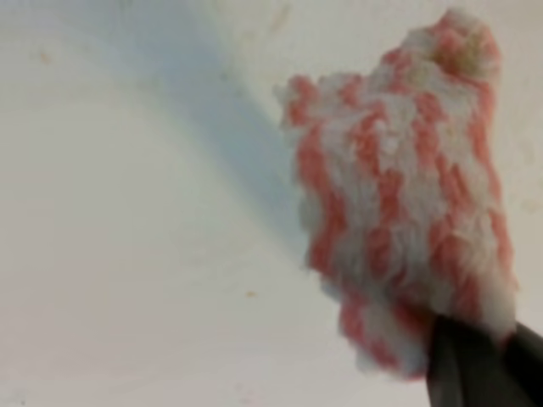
- How far does the camera sit from the spot at (x=61, y=373)?
- 0.275 m
- What's the depth to the spot at (x=58, y=375)?
- 0.275 m
- For this image, determine the depth of the spot at (x=187, y=123).
- 0.277 m
- Quick one: depth of the spot at (x=157, y=242)?
- 0.278 m
